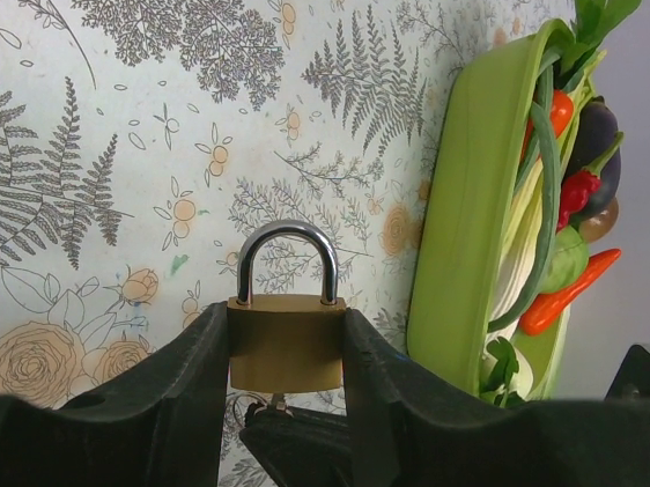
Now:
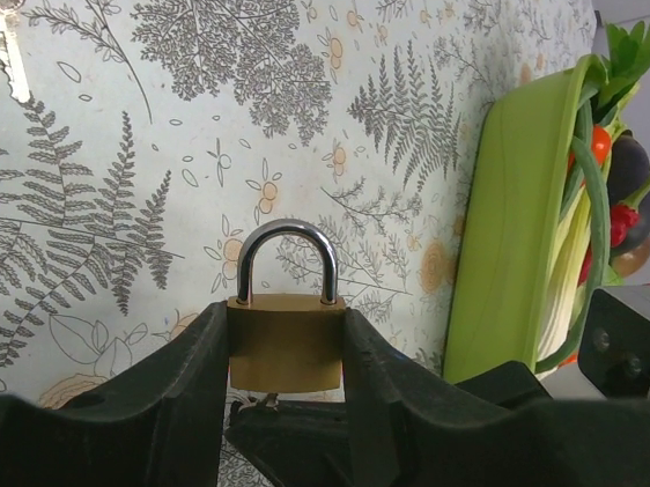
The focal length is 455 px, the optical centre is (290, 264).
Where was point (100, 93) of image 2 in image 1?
[41, 59]
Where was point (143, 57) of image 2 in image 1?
[85, 23]
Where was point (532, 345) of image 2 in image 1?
[485, 305]
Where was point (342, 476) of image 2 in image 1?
moved
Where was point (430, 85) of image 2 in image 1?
[393, 50]
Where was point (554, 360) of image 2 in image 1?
[506, 319]
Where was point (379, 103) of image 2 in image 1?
[336, 68]
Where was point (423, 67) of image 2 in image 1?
[385, 32]
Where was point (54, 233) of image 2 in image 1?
[2, 191]
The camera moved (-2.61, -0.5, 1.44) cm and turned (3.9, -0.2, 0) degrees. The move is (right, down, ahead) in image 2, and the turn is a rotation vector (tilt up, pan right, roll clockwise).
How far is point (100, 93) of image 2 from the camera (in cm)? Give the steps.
Match in image 1: (41, 59)
Lens distortion: small
Corrected for the turn = (41, 59) rotated by (-3.9, 0.2, 0) degrees = (50, 96)
Shift in x = 50 - 100 = -50 px
Pixels from centre = 50 - 290 = -240 px
Depth = (focal length × move right - pixels from centre × move ahead) / shift = (455 × (-2.61) - (-240) × 1.44) / (-50) = (-1187.55 - (-345.6)) / (-50) = -841.95 / (-50) = 16.8 cm
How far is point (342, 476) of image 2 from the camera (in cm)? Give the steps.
Match in image 1: it moved, so can't triangulate
Depth ≈ 17.1 cm
